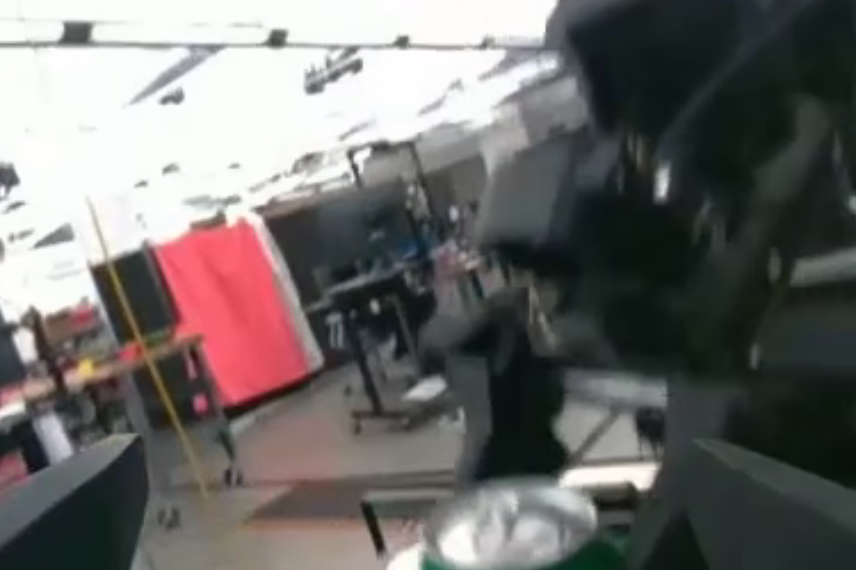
Query: What horizontal-and-vertical displacement aligns the gripper with the green can at pixel [523, 568], in inches? Roughly is fine. Digits only. Count left and down as positive.
Result: [-1, 3]
Query: what depth is the green can at pixel [523, 568] at
Measure in inches. Roughly is fine. Digits only.
Result: 8
